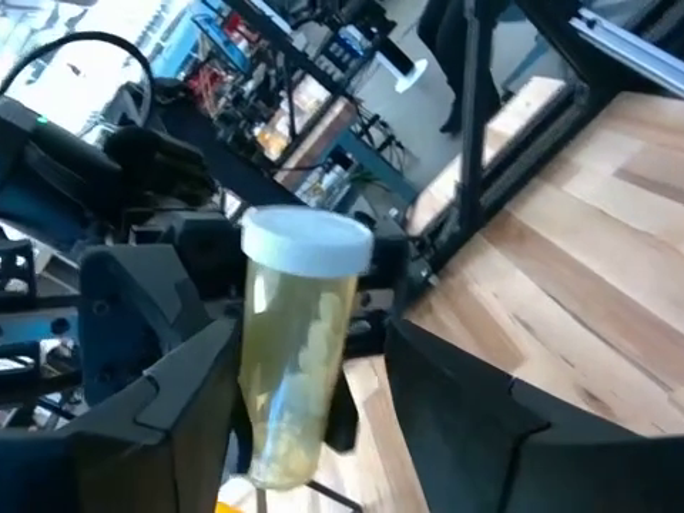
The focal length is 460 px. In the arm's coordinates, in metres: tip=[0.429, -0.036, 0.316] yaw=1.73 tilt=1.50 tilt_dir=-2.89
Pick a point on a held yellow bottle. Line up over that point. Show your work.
Held yellow bottle: at (297, 355)
Spot straight below the gripper: (320, 340)
Error right in the picture ≈ -0.001 m
Error up in the picture ≈ -0.009 m
Picture right, in the arm's axes = (cos(yaw), sin(yaw)) = (cos(1.73), sin(1.73)) = (-0.159, 0.987)
Picture up, in the arm's axes = (-sin(yaw), cos(yaw)) = (-0.987, -0.159)
Move = error right · picture right + error up · picture up = -0.001 · (-0.159, 0.987) + (-0.009) · (-0.987, -0.159) = (0.009, 0.000) m
Target = tip + move = (0.429, -0.036) + (0.009, 0.000) = (0.438, -0.036) m
Length of the move = √(0.009² + 0.000²) = 0.009 m
Lined up before moving (within 0.02 m)? 0.009 < 0.02, so yes
